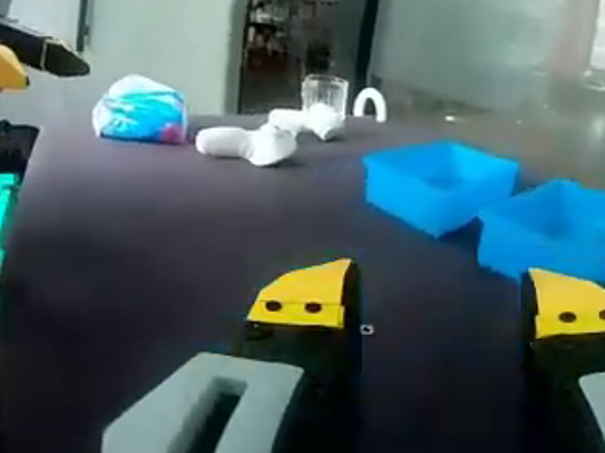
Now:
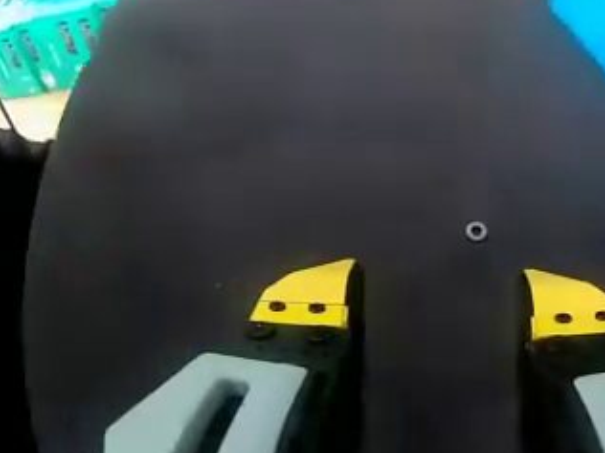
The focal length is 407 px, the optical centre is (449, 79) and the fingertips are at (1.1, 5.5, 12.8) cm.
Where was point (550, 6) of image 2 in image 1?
[369, 200]
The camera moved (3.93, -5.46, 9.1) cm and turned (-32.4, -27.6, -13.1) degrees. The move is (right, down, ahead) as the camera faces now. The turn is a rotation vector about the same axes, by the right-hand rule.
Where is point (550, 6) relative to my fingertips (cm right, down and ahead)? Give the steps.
Same point in image 1: (369, 200)
Lens distortion: too large to triangulate
Depth ≈ 33.9 cm
Right of the camera ≈ 8.7 cm
Down from the camera ≈ -6.3 cm
Offset = (right, down, depth) - fingertips = (8.7, -6.3, 33.9) - (1.1, 5.5, 12.8) = (7.6, -11.8, 21.1) cm
Would closing now pinch that exact spot? no
